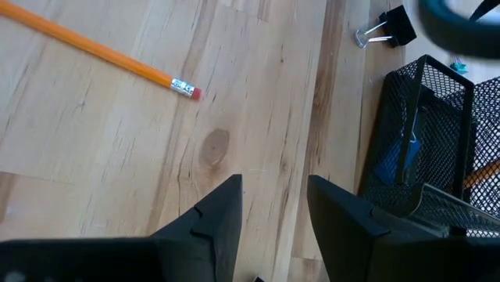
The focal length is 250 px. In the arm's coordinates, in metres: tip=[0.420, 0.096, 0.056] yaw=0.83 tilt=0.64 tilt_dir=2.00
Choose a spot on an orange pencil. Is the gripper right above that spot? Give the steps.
Orange pencil: pixel (19, 16)
Where the gripper would land: (244, 190)
Error right in the picture ≈ -0.136 m
Error up in the picture ≈ 0.095 m
Picture right, in the arm's axes = (cos(yaw), sin(yaw)) = (cos(0.83), sin(0.83)) = (0.675, 0.738)
Picture up, in the arm's axes = (-sin(yaw), cos(yaw)) = (-0.738, 0.675)
Move = error right × picture right + error up × picture up = -0.136 × (0.675, 0.738) + 0.095 × (-0.738, 0.675) = (-0.162, -0.036) m
New position = tip + move = (0.420, 0.096) + (-0.162, -0.036) = (0.258, 0.060) m
Length of the move = √((-0.162)² + (-0.036)²) = 0.166 m
Lined up (within 0.02 m)? 0.166 ≥ 0.02, so no
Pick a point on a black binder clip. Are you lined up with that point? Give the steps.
Black binder clip: pixel (400, 34)
Where the gripper would land: (244, 190)
Error right in the picture ≈ 0.141 m
Error up in the picture ≈ 0.140 m
Picture right, in the arm's axes = (cos(yaw), sin(yaw)) = (cos(0.83), sin(0.83)) = (0.675, 0.738)
Picture up, in the arm's axes = (-sin(yaw), cos(yaw)) = (-0.738, 0.675)
Move = error right × picture right + error up × picture up = 0.141 × (0.675, 0.738) + 0.140 × (-0.738, 0.675) = (-0.008, 0.199) m
New position = tip + move = (0.420, 0.096) + (-0.008, 0.199) = (0.412, 0.295) m
Length of the move = √((-0.008)² + 0.199²) = 0.199 m
Lined up (within 0.02 m)? 0.199 ≥ 0.02, so no
